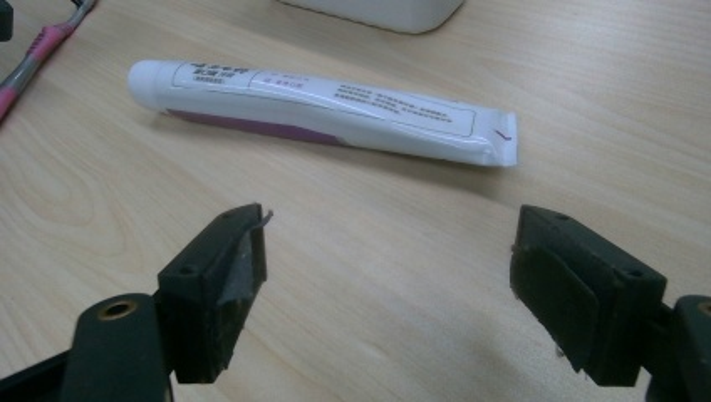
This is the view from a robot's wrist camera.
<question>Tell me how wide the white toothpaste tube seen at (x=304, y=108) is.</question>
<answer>29 mm</answer>
